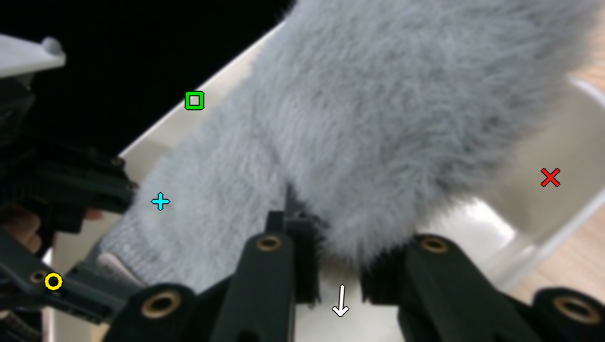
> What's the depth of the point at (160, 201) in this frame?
15.8 cm.
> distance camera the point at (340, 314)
20.7 cm.
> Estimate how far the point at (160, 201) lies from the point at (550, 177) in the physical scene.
20.2 cm.
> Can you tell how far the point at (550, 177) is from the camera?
16.1 cm.
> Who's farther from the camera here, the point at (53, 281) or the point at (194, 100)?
The point at (194, 100).
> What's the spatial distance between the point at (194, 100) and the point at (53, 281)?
14.0 cm.
